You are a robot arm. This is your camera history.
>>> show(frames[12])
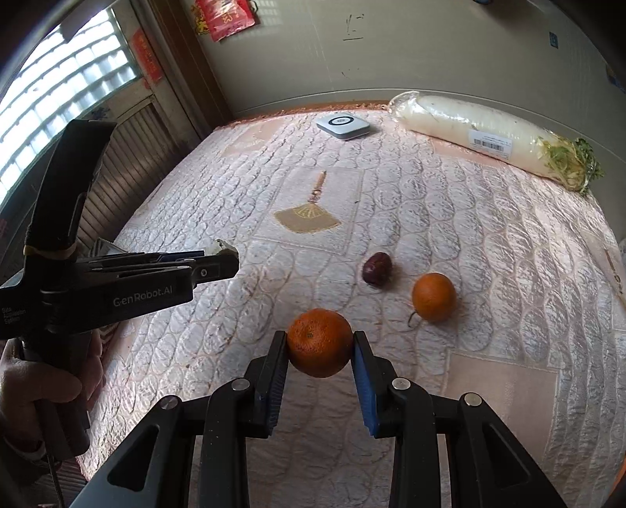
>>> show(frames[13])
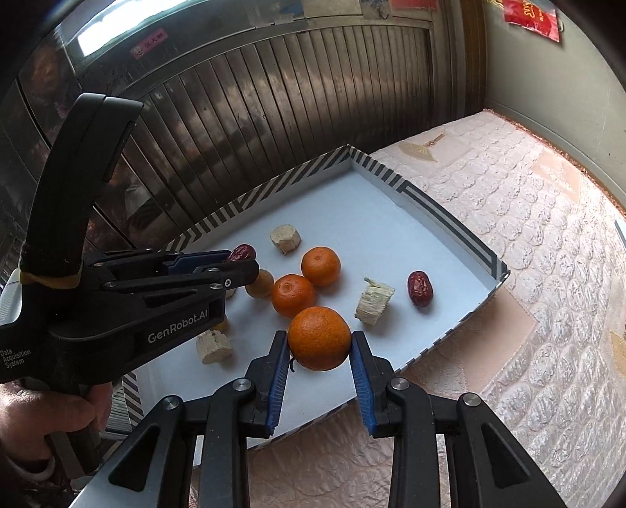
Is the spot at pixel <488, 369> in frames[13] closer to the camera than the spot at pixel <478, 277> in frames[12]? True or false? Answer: true
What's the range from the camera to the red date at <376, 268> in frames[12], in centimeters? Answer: approx. 17.4cm
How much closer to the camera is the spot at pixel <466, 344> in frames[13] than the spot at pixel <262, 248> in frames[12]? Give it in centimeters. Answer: 8.5cm
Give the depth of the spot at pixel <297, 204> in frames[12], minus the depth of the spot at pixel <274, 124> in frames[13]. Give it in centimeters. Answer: -5.0cm
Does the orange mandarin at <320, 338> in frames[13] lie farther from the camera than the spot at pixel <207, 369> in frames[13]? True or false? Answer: false
